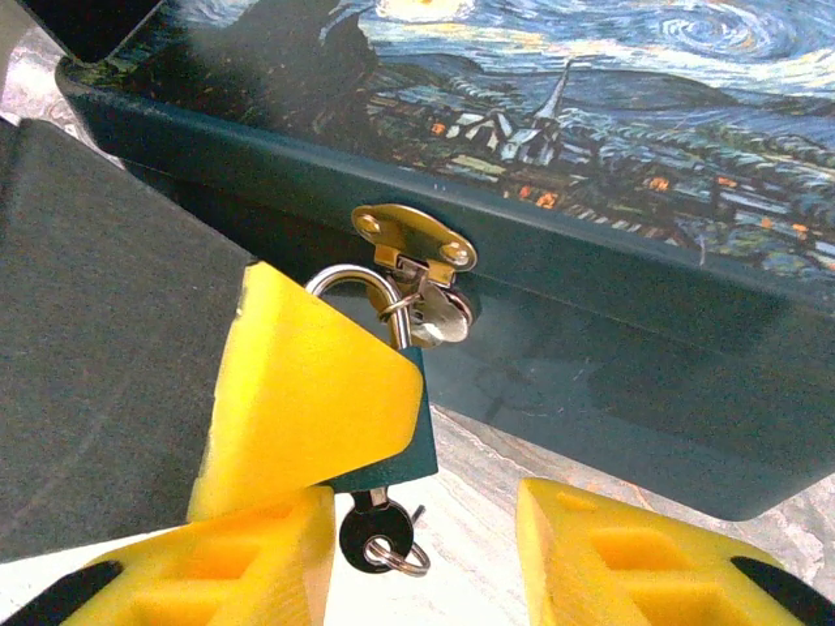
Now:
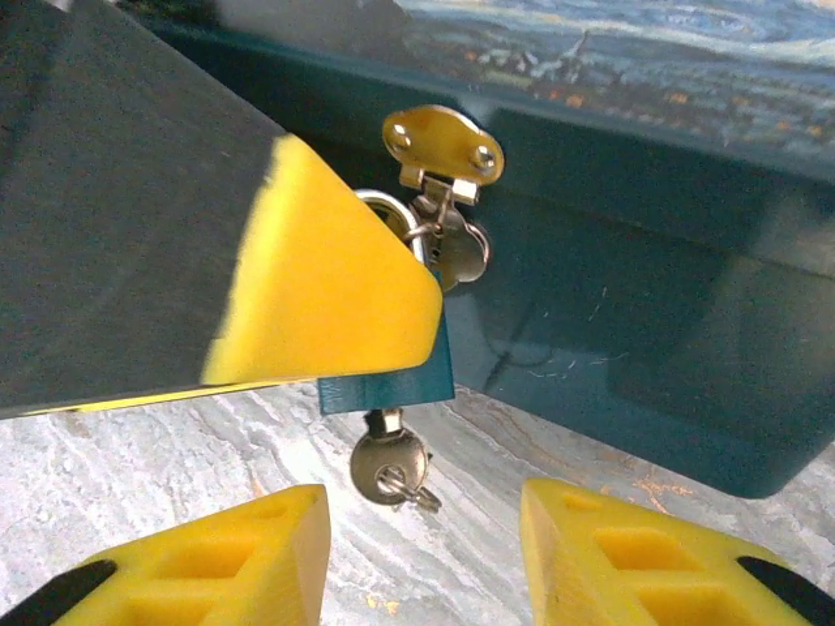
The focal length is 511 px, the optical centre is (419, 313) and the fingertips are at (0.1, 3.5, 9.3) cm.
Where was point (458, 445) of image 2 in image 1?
[443, 444]
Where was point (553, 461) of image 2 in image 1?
[539, 459]
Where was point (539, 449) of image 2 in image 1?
[525, 448]
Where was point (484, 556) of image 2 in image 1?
[471, 555]
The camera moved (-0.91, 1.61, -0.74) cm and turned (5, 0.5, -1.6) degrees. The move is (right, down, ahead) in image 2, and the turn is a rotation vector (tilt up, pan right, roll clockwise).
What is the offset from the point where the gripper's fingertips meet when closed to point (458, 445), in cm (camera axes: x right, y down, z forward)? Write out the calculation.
Match in image 1: (443, 444)
Lens distortion: small
With the camera's turn undone = (443, 444) rotated by (-5, -0.5, 1.6) degrees = (435, 493)
Parallax in y = 493 - 445 = 48 px
Pixels from centre = 493 - 313 = 180 px
Depth = (focal length × move down - pixels from centre × move ahead) / parallax = (511 × 1.61 - 180 × (-0.74)) / 48 = (822.71 - (-133.2)) / 48 = 955.91 / 48 = 19.9 cm
Right of the camera = (x - centre x) × depth / focal length = (458 - 419) × 19.9 / 511 = 1.5 cm
Down from the camera = (y - centre y) × depth / focal length = (445 - 313) × 19.9 / 511 = 5.1 cm
Offset = (right, down, depth) - fingertips = (1.5, 5.1, 19.9) - (0.1, 3.5, 9.3) = (1.4, 1.6, 10.6) cm
Is that point where the fingertips would close? no
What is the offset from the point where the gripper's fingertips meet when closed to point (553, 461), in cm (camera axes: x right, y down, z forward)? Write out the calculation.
Match in image 1: (539, 459)
Lens distortion: small
With the camera's turn undone = (539, 459) rotated by (-5, -0.5, 1.6) degrees = (533, 512)
Parallax in y = 512 - 461 = 51 px
Pixels from centre = 512 - 313 = 199 px
Depth = (focal length × move down - pixels from centre × move ahead) / parallax = (511 × 1.61 - 199 × (-0.74)) / 51 = (822.71 - (-147.26)) / 51 = 969.97 / 51 = 19.0 cm
Right of the camera = (x - centre x) × depth / focal length = (553 - 419) × 19.0 / 511 = 5.0 cm
Down from the camera = (y - centre y) × depth / focal length = (461 - 313) × 19.0 / 511 = 5.5 cm
Offset = (right, down, depth) - fingertips = (5.0, 5.5, 19.0) - (0.1, 3.5, 9.3) = (4.9, 2.0, 9.7) cm
Is that point where the fingertips would close? no
